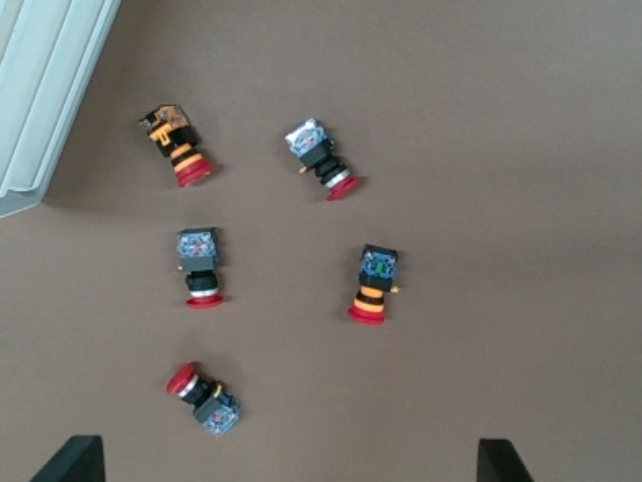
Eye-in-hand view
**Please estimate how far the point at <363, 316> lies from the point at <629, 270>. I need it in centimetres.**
It comes to 28.0 cm.

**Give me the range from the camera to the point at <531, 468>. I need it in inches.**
It's roughly 27.4 in from the lens.

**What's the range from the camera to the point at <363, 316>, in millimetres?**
Estimated at 635 mm.

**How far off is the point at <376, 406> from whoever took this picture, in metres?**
0.685 m, roughly.

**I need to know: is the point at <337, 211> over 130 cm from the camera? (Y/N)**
N

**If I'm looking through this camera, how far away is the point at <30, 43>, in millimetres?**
487 mm.

